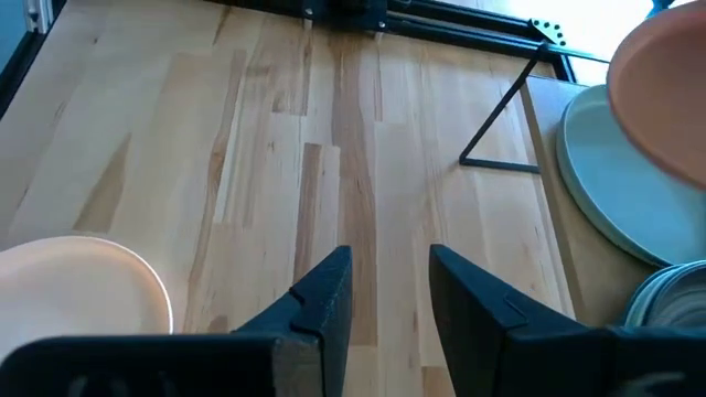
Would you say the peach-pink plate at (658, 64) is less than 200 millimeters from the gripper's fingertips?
Nope.
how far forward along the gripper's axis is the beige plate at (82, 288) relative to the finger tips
17.7 centimeters.
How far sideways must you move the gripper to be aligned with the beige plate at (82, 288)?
Left: 26.4 centimeters.
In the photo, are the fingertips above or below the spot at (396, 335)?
Above.
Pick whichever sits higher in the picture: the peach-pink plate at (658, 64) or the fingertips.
The peach-pink plate at (658, 64).
